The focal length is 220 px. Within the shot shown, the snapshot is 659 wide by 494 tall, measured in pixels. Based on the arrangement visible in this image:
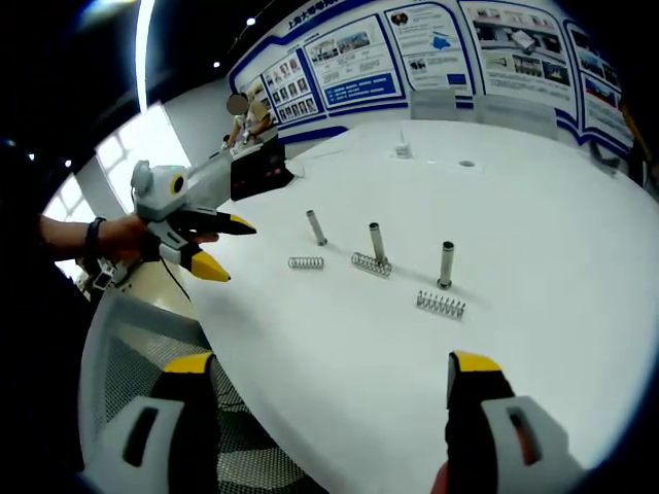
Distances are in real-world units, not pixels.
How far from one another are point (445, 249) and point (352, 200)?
0.26 metres

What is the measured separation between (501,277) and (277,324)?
27.1 centimetres

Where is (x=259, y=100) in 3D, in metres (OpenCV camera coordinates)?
(-1.332, -2.821, 3.046)

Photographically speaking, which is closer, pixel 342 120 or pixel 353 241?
pixel 353 241

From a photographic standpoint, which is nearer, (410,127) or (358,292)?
(358,292)

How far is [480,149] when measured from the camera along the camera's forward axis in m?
0.46

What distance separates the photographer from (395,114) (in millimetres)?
1949

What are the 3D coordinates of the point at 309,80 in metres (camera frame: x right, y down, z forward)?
(-0.320, -2.354, 2.215)

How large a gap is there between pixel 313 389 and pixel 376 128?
106.6cm

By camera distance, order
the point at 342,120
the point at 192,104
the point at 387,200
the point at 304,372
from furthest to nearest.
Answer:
the point at 192,104
the point at 342,120
the point at 387,200
the point at 304,372

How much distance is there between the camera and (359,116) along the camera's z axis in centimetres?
225.7

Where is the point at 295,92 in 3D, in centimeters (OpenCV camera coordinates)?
(-56.2, -240.4, 249.9)

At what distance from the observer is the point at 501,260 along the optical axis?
206 millimetres

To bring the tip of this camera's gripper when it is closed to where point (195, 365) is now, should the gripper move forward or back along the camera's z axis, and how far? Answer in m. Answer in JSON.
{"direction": "back", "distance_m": 0.046}

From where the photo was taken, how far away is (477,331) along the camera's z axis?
0.16 metres

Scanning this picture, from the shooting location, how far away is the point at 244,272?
0.34m

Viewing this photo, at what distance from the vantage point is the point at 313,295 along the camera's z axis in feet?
0.86

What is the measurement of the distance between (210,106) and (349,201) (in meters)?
4.82

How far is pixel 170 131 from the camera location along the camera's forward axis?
2.77 m

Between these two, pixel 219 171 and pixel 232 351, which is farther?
pixel 219 171

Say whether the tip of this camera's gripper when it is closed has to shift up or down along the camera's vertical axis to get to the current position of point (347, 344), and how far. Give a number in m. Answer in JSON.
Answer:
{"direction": "down", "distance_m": 0.027}

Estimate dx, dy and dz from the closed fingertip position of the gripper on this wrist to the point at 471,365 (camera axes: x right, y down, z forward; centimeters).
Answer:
(6.1, -1.0, -4.9)

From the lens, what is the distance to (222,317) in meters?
0.28

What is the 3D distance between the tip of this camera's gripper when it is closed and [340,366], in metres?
0.07

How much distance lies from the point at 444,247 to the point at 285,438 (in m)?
0.23

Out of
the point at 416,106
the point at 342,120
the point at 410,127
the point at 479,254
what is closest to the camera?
the point at 479,254

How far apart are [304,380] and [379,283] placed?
136 mm
